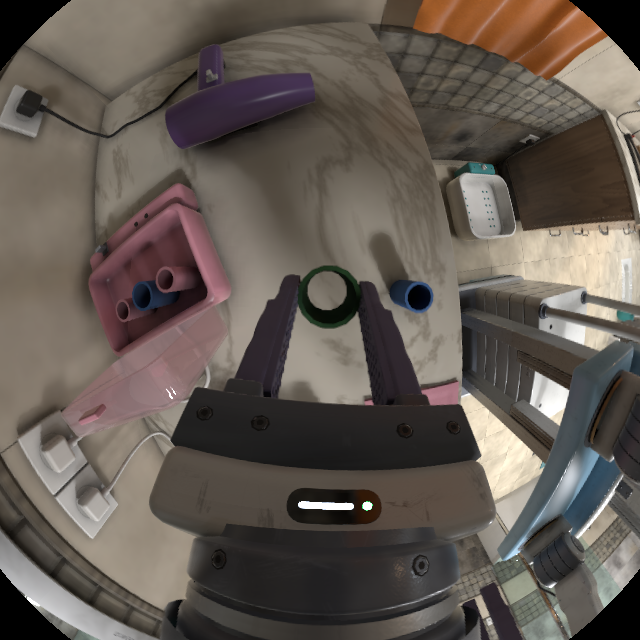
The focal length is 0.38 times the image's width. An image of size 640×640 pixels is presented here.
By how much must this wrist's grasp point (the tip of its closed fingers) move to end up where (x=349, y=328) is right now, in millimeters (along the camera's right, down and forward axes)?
(32, 32, 144)

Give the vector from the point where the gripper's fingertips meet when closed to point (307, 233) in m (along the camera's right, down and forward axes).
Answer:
(-0.022, -0.085, 0.121)

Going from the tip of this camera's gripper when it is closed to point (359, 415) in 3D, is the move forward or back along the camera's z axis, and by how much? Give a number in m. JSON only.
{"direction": "back", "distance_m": 0.107}

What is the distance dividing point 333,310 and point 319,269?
6.2 cm

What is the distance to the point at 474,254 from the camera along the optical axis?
3.650 feet

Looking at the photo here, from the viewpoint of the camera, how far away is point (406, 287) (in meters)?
0.247

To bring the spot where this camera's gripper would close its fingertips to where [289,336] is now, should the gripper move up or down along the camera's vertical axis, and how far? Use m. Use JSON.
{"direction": "down", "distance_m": 0.030}

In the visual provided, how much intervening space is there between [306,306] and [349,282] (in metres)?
0.034

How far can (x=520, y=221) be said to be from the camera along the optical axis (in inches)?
41.65

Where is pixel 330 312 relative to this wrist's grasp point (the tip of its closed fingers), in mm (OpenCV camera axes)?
(2, 15, 31)

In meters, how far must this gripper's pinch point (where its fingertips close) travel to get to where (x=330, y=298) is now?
0.137

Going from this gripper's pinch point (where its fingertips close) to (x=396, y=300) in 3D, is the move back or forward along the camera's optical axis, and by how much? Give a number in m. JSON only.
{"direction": "forward", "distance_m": 0.116}

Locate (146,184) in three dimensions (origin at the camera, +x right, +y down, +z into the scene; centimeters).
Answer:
(-26.7, -20.9, 26.9)

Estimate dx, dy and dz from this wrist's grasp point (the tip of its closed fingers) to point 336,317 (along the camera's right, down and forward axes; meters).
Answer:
(0.005, 0.020, 0.003)

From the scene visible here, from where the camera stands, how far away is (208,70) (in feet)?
0.560

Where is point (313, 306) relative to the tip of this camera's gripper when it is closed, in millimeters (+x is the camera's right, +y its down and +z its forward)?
(-11, 10, 33)

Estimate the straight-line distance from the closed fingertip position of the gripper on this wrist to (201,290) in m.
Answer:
0.194

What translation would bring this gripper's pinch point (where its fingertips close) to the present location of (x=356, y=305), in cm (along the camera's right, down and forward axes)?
(1.7, 1.2, -1.6)

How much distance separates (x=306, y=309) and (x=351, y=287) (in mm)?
35

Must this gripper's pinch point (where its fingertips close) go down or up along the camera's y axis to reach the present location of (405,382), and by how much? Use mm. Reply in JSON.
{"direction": "down", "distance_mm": 45}
